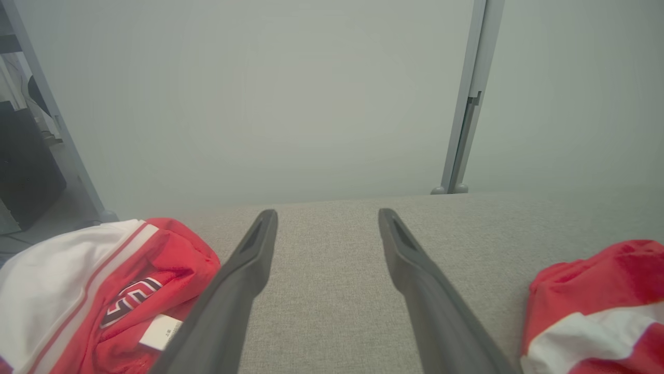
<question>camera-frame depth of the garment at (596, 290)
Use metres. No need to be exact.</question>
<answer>0.19 metres</answer>
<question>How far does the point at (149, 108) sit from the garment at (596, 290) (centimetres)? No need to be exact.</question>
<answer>80 centimetres</answer>
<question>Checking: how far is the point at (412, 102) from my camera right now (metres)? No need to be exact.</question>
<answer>0.64 metres</answer>
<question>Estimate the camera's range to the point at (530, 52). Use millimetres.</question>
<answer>605 millimetres</answer>
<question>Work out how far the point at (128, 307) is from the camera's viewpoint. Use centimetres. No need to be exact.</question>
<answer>21 centimetres</answer>
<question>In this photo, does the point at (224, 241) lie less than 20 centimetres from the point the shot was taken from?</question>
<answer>No</answer>
